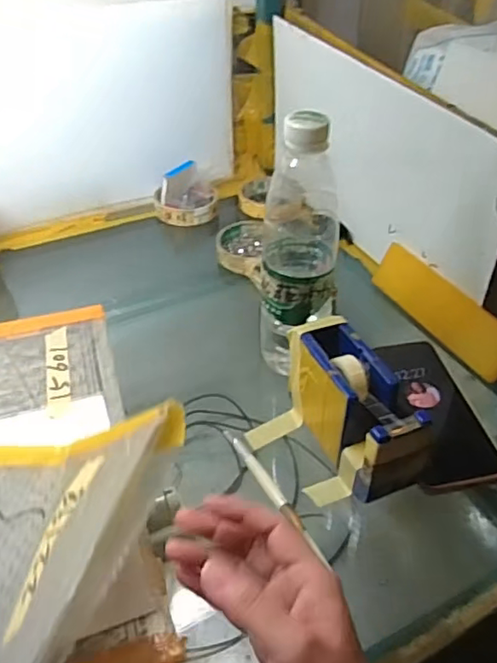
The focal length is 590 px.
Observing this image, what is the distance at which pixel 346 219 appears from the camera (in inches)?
29.24

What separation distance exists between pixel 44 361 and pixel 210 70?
0.470m

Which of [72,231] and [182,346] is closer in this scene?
[72,231]

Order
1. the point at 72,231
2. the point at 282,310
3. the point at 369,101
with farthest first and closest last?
1. the point at 72,231
2. the point at 369,101
3. the point at 282,310

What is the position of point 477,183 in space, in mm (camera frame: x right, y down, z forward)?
(202, -128, 514)

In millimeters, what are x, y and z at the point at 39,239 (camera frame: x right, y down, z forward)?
(-267, -115, 784)

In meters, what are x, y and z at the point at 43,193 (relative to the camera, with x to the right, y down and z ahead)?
(-0.295, -0.196, 0.885)

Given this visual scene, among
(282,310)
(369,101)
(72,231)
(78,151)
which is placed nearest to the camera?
(282,310)

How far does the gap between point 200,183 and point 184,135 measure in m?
0.097

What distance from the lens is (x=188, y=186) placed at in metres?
0.788

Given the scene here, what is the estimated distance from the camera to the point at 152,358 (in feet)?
3.112

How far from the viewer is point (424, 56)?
25.97 inches

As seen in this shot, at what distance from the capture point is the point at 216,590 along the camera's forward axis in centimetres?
28.8

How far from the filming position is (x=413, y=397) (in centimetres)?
51.1

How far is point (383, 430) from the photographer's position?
38.4 cm

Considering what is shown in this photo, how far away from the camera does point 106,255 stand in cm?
89.3

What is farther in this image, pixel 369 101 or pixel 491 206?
pixel 369 101

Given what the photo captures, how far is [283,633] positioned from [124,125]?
75.7 cm

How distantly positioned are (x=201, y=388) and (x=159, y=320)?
0.129 meters

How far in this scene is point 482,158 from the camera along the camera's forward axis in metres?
0.502

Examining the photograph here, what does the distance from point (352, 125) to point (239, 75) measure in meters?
0.246

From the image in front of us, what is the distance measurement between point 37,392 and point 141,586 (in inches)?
8.81
